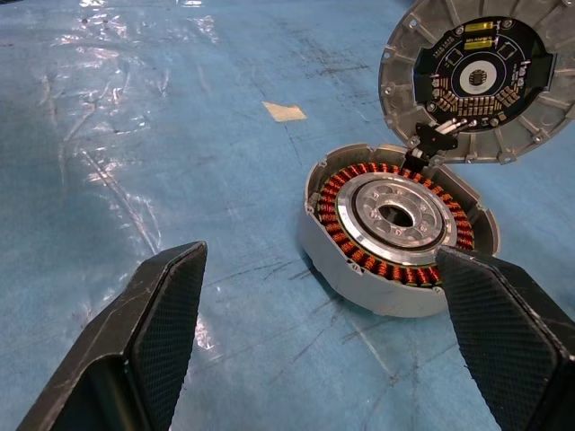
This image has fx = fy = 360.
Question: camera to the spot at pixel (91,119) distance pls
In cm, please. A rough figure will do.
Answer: around 23 centimeters

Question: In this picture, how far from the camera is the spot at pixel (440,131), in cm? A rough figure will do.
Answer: around 18 centimeters

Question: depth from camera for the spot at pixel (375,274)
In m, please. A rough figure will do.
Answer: around 0.15 meters

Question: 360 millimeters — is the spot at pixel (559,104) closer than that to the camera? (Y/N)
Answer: Y

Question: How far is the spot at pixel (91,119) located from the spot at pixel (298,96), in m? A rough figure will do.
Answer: around 0.15 meters

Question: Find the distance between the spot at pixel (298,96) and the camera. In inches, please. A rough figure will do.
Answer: around 11 inches

